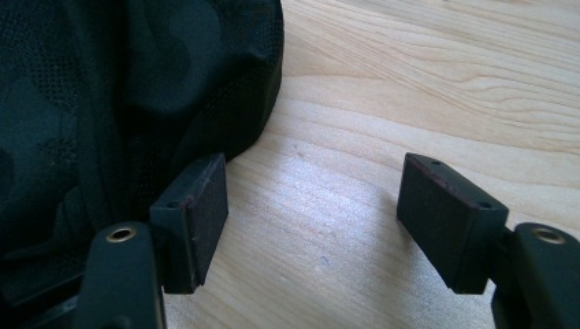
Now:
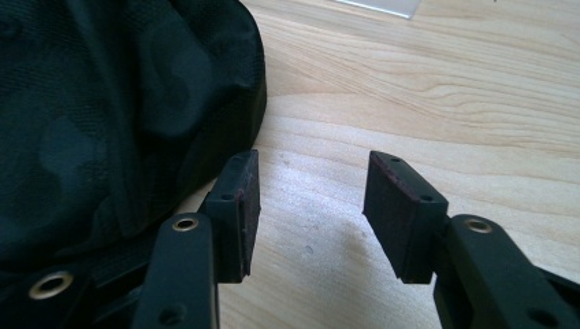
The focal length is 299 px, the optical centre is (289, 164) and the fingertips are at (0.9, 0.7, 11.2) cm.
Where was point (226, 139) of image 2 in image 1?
[233, 122]
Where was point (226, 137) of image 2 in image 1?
[233, 120]
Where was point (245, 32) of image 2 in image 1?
out of view
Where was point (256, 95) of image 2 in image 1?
[272, 70]
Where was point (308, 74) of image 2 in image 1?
[329, 54]
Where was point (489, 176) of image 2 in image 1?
[537, 186]
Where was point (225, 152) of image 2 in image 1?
[229, 138]
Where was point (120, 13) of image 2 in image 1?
out of view
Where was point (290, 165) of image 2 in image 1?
[305, 157]
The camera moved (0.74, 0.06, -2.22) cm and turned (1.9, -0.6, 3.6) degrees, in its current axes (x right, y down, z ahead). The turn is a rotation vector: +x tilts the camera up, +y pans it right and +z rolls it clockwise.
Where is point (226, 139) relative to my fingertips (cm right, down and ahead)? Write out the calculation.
Match in image 1: (233, 122)
Lens distortion: small
Corrected for the turn = (233, 122) rotated by (-1.9, 0.6, -3.6) degrees = (234, 136)
Disparity in x = 234 - 226 = 8 px, too small to triangulate
Depth by eye ≈ 11.2 cm
Right of the camera = (x - centre x) × depth / focal length = (226 - 289) × 11.2 / 299 = -2.4 cm
Down from the camera = (y - centre y) × depth / focal length = (139 - 164) × 11.2 / 299 = -0.9 cm
From the fingertips = (right, down, depth) - fingertips = (-2.4, -0.9, 11.2) - (0.9, 0.7, 11.2) = (-3.3, -1.6, 0.0) cm
Would the fingertips close on that exact spot? maybe
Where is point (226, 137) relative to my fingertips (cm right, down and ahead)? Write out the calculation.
Match in image 1: (233, 120)
Lens distortion: small
Corrected for the turn = (233, 120) rotated by (-1.9, 0.6, -3.6) degrees = (234, 134)
Disparity in x = 234 - 226 = 8 px, too small to triangulate
Depth by eye ≈ 11.1 cm
Right of the camera = (x - centre x) × depth / focal length = (226 - 289) × 11.1 / 299 = -2.3 cm
Down from the camera = (y - centre y) × depth / focal length = (137 - 164) × 11.1 / 299 = -1.0 cm
From the fingertips = (right, down, depth) - fingertips = (-2.3, -1.0, 11.1) - (0.9, 0.7, 11.2) = (-3.2, -1.7, -0.1) cm
Would the fingertips close on that exact spot? maybe
